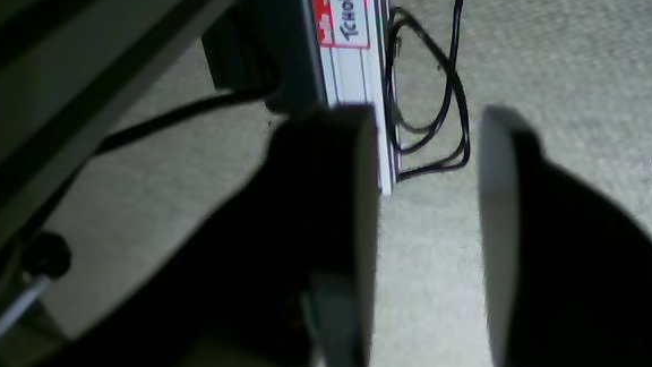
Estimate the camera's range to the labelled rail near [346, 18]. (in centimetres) 57.8 cm
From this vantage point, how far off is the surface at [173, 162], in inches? 35.0 in
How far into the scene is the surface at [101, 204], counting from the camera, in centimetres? 99.1 cm
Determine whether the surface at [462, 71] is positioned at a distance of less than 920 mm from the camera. Yes
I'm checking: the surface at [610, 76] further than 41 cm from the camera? Yes
